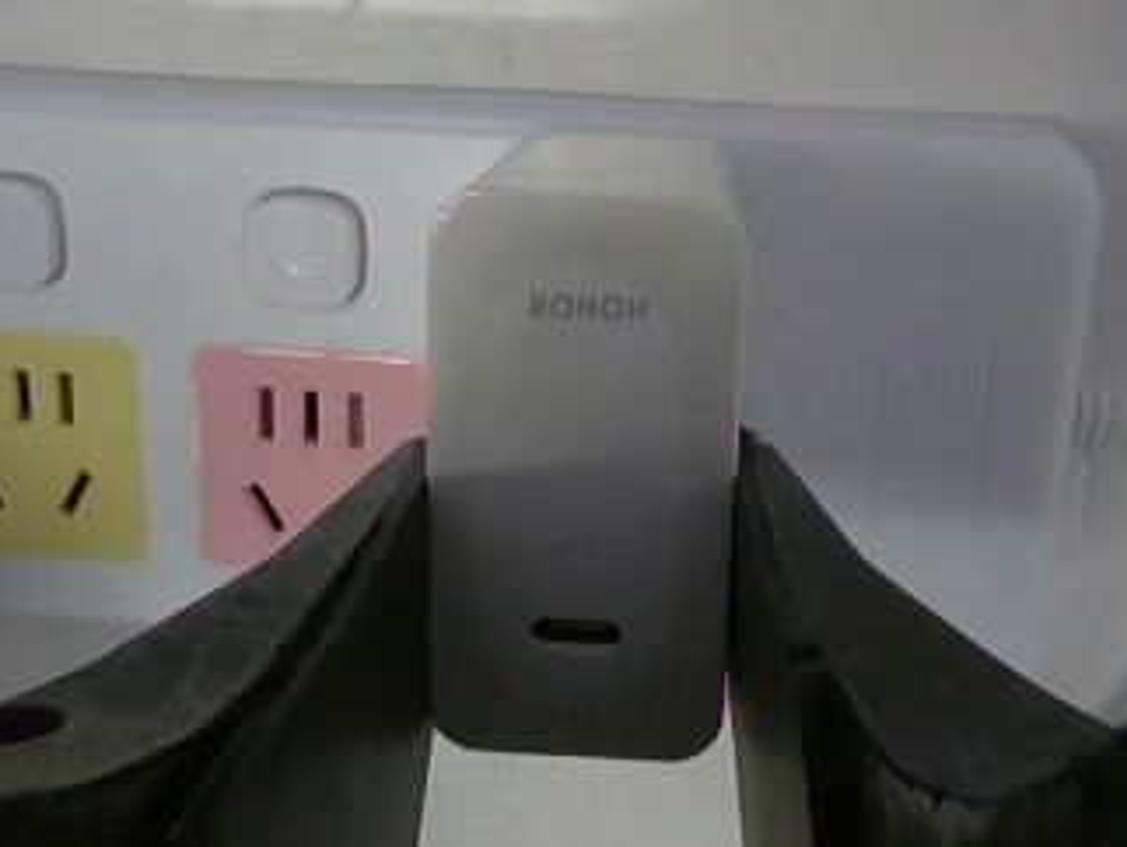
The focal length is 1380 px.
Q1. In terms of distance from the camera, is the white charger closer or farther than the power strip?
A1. Closer.

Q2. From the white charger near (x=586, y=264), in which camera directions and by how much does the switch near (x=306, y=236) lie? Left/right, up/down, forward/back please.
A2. 3.8 cm left, 0.5 cm up, 5.5 cm forward.

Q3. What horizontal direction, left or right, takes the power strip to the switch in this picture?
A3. Right.

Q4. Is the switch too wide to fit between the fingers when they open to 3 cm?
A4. No.

